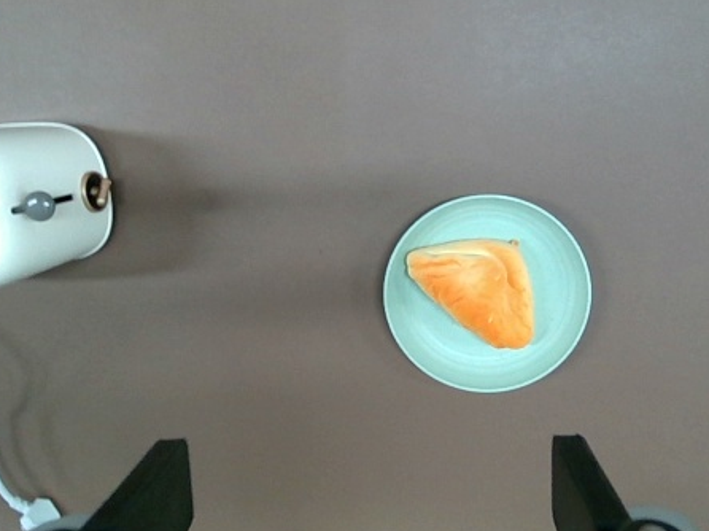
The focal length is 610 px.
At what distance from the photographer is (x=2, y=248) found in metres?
0.503

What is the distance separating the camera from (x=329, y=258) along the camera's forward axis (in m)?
0.622

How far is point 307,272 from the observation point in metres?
0.629

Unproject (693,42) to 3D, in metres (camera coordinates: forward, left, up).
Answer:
(0.516, -0.309, 0.204)

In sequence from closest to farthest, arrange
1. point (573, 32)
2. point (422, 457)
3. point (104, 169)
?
1. point (573, 32)
2. point (104, 169)
3. point (422, 457)

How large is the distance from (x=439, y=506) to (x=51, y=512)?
433 mm

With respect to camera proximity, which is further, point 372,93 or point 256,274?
point 256,274

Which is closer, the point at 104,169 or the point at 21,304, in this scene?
the point at 104,169

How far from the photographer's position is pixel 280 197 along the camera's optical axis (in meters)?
0.614

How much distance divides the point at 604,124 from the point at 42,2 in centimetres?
55.2

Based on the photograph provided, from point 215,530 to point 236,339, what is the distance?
0.753 feet

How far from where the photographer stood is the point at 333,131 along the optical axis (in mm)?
589

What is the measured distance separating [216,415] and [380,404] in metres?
0.178

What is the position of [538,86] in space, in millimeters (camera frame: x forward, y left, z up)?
(548, -171, 167)

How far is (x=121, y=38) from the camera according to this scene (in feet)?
1.965

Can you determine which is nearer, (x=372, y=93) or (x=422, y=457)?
(x=372, y=93)

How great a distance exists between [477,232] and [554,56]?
18.0 centimetres

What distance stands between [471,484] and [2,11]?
26.44 inches

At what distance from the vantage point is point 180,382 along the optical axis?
68.2 cm

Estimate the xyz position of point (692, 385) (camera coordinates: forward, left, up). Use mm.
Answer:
(596, -341, -122)

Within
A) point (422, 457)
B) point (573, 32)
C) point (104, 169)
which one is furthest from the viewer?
point (422, 457)

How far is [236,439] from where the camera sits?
2.260 ft

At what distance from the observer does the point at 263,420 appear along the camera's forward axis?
0.678 meters
